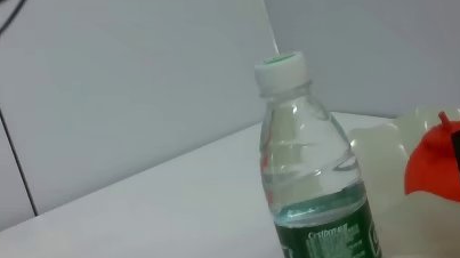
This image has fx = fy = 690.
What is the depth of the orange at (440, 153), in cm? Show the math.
Actual size ≈ 6.2 cm
Edge pixels: (434, 195), (447, 118)
Size in pixels = sqrt((447 - 434)^2 + (195 - 118)^2) = 78 px
Distance from the camera = focal length * actual size / size in pixels = 690 * 6.2 / 78 = 54.8 cm
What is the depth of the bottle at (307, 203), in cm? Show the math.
Actual size ≈ 5.8 cm
Edge pixels: (271, 214), (364, 188)
Size in pixels = sqrt((364 - 271)^2 + (214 - 188)^2) = 97 px
Distance from the camera = focal length * actual size / size in pixels = 690 * 5.8 / 97 = 41.3 cm
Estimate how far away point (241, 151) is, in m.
0.91
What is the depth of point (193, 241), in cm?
65.9
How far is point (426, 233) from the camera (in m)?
0.51
